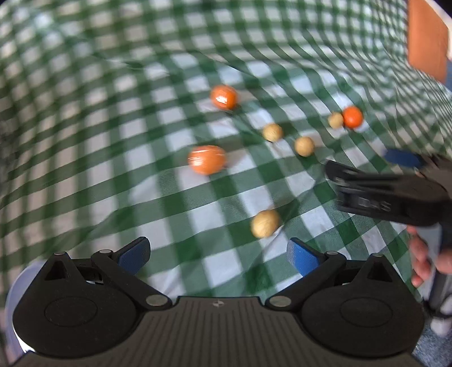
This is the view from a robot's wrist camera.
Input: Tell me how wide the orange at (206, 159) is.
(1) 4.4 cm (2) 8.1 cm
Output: 1
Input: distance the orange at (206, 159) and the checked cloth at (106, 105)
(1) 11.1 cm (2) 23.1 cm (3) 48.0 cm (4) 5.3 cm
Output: 2
